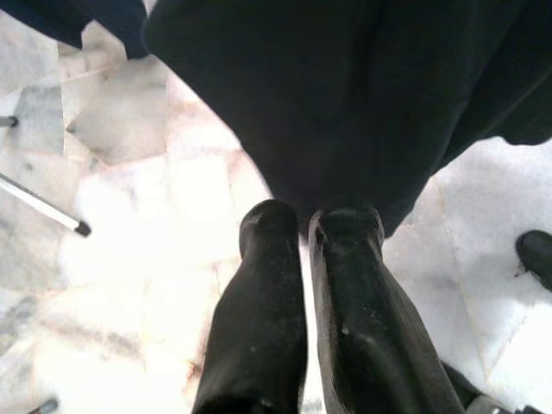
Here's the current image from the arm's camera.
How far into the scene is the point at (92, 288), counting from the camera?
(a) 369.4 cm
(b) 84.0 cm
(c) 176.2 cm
b
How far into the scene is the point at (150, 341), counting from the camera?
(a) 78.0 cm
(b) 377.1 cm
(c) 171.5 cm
a
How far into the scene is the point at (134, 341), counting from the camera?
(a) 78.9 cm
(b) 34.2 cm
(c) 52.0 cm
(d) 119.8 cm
a
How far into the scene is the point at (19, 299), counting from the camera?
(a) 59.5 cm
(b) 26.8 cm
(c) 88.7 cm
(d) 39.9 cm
c
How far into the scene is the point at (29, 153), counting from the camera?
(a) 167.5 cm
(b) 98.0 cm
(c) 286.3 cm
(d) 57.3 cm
b
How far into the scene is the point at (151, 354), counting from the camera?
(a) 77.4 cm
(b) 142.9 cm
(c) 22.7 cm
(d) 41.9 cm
a
